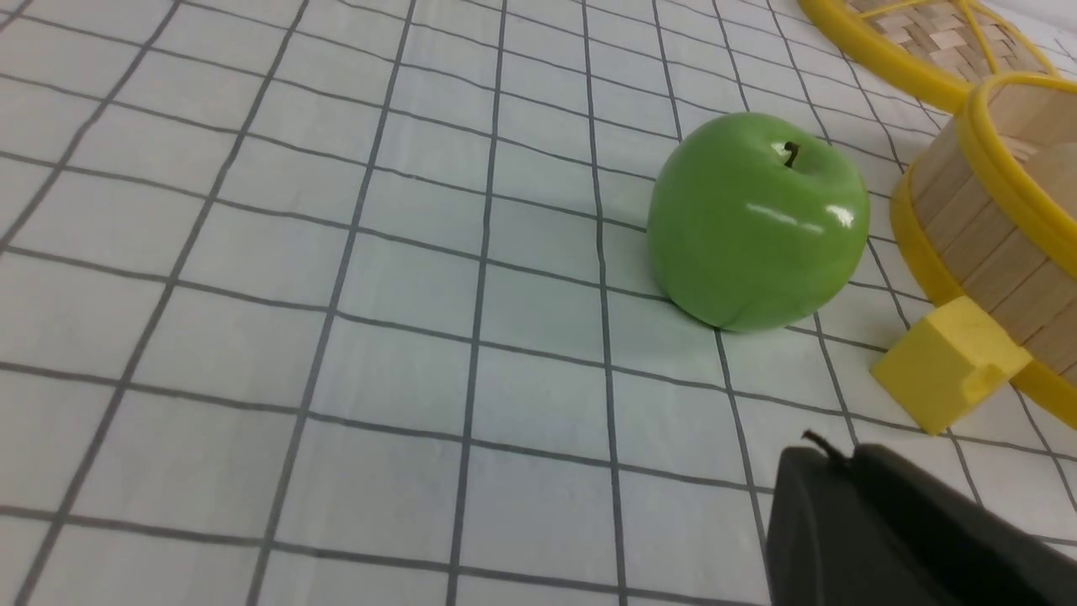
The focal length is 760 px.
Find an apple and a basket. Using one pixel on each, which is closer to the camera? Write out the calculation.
Apple: at (757, 221), depth ≈ 25.4 cm
Basket: at (985, 196), depth ≈ 33.5 cm
Compare the depths: 25.4 < 33.5
Closer to the camera: apple
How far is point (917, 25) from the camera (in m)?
0.54
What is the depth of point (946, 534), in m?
0.09
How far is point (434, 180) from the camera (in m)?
0.31
